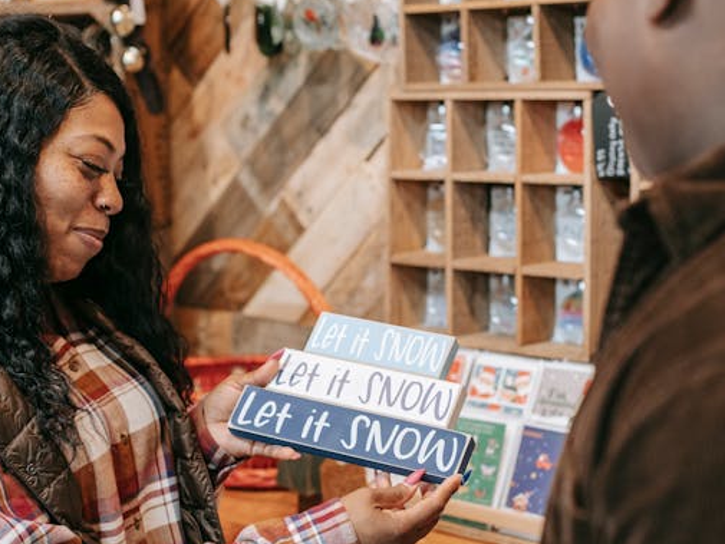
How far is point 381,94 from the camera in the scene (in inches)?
125

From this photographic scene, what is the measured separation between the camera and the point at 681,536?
655mm

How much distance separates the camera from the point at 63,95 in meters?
1.61

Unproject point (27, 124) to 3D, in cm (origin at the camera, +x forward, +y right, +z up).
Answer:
(157, -43, 19)

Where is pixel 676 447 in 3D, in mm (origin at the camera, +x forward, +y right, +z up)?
(664, 170, -95)

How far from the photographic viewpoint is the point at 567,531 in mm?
769

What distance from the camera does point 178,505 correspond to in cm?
178

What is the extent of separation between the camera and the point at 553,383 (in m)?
2.49

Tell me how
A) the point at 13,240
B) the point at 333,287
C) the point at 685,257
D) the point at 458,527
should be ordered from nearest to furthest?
the point at 685,257, the point at 13,240, the point at 458,527, the point at 333,287

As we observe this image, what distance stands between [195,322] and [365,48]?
39.8 inches

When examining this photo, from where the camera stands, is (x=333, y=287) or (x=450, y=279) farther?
(x=333, y=287)

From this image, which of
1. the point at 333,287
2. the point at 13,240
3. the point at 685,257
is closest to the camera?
the point at 685,257

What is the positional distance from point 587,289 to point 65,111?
4.22 feet

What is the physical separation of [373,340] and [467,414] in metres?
0.86

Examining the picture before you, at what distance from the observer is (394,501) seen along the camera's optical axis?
1.60m

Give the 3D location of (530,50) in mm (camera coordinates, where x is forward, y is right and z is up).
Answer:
(2671, 366, 481)

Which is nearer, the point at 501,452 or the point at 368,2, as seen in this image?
the point at 501,452

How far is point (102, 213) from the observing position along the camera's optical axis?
5.42 feet

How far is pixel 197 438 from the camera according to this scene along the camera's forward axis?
73.7 inches

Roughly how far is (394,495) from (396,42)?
66.6 inches

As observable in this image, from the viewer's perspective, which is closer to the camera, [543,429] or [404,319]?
[543,429]

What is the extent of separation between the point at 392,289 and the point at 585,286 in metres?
0.48

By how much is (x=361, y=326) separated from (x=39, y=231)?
18.0 inches
